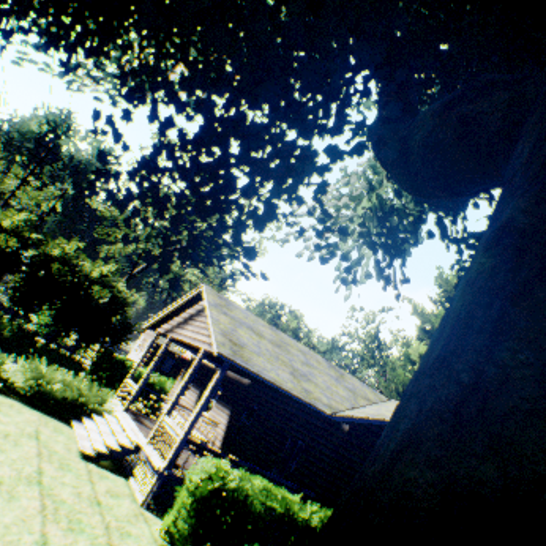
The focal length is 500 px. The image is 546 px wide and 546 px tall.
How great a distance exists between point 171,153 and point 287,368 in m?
12.1

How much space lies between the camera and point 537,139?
3.60 meters

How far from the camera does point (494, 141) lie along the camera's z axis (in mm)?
5034

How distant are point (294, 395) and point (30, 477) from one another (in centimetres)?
689

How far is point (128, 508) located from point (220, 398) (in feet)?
45.2

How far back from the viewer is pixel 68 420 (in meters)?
21.1

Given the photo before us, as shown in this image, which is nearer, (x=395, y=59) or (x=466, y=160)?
(x=466, y=160)

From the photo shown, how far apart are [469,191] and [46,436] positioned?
618 inches

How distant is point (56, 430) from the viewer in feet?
61.2

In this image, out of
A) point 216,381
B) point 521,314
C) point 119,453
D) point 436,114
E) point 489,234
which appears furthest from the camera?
point 119,453

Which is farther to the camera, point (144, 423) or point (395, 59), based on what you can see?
point (144, 423)

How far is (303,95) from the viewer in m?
6.81

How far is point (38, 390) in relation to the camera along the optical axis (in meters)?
21.0

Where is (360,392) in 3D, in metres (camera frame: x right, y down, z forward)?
(3.86, 5.05, 21.41)

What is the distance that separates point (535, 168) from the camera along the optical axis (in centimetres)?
339

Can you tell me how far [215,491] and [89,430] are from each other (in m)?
8.27

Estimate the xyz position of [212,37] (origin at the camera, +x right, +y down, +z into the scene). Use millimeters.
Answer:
(-462, -1940, 4241)

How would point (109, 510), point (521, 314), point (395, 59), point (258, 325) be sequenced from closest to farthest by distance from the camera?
1. point (521, 314)
2. point (395, 59)
3. point (109, 510)
4. point (258, 325)

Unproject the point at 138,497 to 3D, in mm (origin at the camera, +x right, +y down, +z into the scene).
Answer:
(-3650, 6334, 15369)

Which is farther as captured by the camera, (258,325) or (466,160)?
(258,325)

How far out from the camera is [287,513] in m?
12.6

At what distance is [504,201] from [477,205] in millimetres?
10401

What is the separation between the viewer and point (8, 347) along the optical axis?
32536mm
